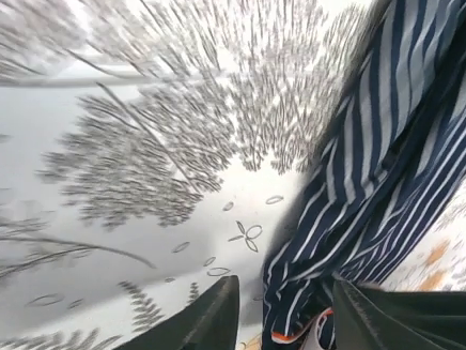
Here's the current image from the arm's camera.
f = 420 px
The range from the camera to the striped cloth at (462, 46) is 0.14 meters.
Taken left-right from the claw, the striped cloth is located 0.06 meters to the right.
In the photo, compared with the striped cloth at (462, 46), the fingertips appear lower.
